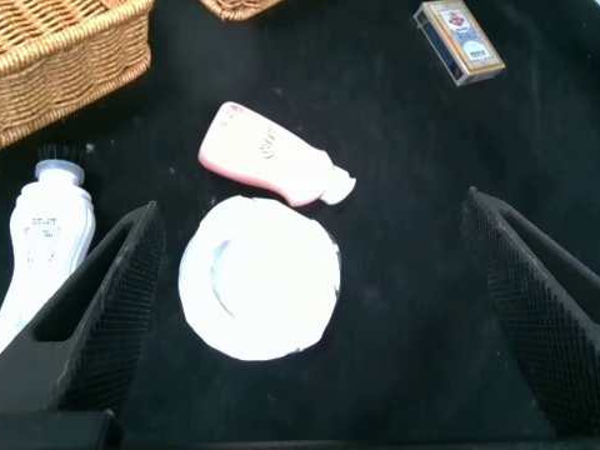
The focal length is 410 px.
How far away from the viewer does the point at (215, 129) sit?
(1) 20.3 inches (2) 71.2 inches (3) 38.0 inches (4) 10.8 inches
4
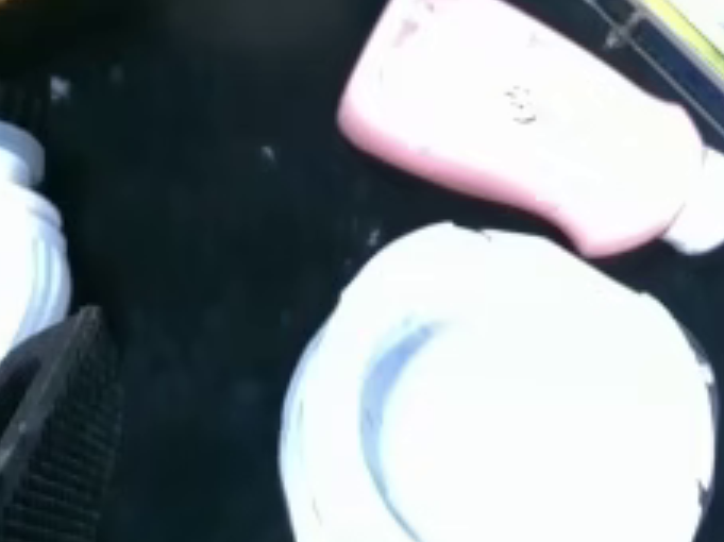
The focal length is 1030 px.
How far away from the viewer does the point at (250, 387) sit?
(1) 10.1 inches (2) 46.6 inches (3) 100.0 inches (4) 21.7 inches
1
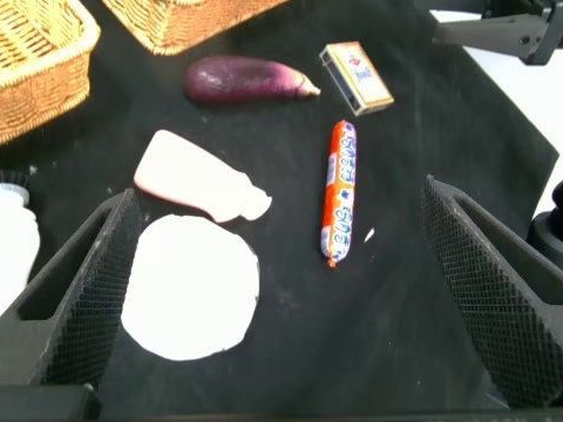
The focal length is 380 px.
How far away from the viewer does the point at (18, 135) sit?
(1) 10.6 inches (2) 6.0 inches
1
